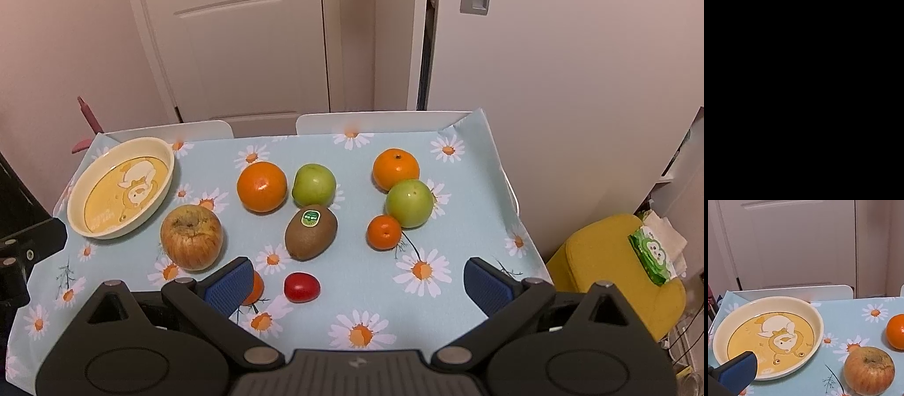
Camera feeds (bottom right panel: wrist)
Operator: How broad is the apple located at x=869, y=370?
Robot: Approximately 7.1 centimetres.
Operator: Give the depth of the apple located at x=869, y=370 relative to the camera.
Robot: Approximately 30.7 centimetres.
